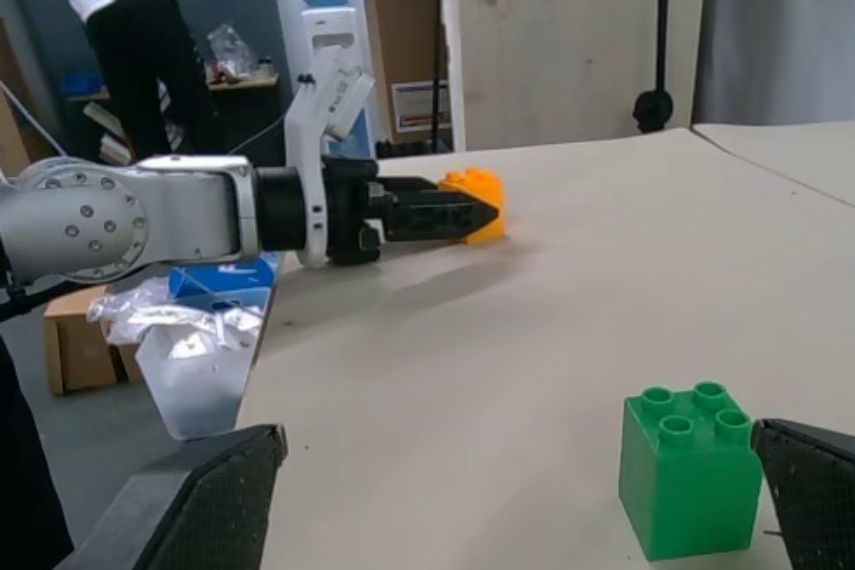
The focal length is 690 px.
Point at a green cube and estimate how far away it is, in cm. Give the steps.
Position in the image: (692, 471)
Edges: (680, 393), (698, 552)
Apparent size = √((698 - 680)² + (552 - 393)²) = 160 px
Physical size ≈ 4.7 cm
Distance = focal length × physical size / apparent size = 690 × 4.7 / 160 = 20.3 cm
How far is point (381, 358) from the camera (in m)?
0.327
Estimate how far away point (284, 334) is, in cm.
35.6
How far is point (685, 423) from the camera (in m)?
0.193
